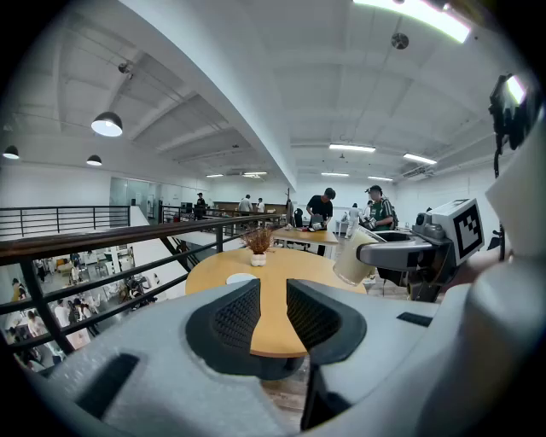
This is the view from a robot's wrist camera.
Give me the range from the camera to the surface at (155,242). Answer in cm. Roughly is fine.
269 cm
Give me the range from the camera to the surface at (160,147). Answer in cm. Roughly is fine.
383 cm
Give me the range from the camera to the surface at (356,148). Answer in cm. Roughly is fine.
282 cm
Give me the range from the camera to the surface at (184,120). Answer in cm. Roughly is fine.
276 cm
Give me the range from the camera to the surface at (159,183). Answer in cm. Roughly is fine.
441 cm
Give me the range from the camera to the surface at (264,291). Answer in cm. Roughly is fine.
54 cm
